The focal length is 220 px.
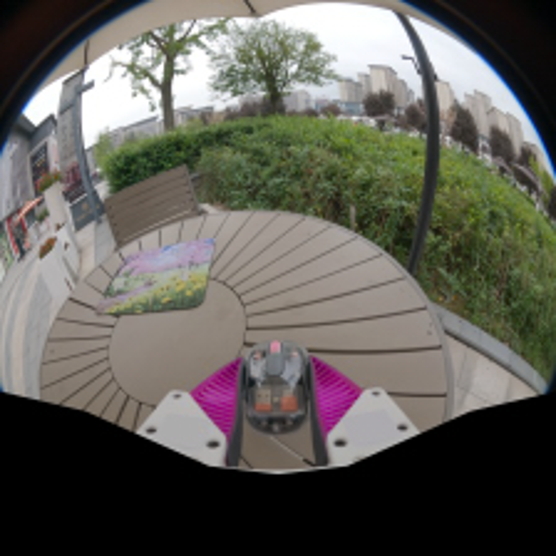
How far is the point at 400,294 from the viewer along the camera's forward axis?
0.32 meters

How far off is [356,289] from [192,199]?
3.302 feet

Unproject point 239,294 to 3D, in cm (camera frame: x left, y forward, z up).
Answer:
(6.4, 35.3, -2.8)

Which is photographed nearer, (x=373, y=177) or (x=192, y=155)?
(x=373, y=177)

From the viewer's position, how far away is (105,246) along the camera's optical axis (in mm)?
2291

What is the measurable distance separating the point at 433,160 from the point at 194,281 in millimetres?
761

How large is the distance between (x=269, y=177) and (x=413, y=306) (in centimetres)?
230.7

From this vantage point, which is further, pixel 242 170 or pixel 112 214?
pixel 242 170

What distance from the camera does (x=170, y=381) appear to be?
0.778 feet

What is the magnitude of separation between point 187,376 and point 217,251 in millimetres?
282

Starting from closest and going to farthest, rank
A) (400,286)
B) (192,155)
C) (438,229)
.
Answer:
(400,286), (438,229), (192,155)

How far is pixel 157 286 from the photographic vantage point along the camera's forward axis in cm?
38.2

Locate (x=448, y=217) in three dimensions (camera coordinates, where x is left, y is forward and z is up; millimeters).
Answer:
(-1172, 1106, 414)

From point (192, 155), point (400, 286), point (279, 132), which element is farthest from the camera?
point (192, 155)

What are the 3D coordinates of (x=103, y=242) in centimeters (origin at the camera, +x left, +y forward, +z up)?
(266.7, 244.8, 53.5)

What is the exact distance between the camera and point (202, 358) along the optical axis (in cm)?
26.5

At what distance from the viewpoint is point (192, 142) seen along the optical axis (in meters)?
2.93

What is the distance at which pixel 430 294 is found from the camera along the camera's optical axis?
4.143 feet

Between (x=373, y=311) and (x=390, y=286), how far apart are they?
7.0cm

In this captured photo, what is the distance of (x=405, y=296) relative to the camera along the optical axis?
0.31 metres

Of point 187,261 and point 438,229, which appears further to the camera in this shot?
point 438,229

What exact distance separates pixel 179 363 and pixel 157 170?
11.651 ft

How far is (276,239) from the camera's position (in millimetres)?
474
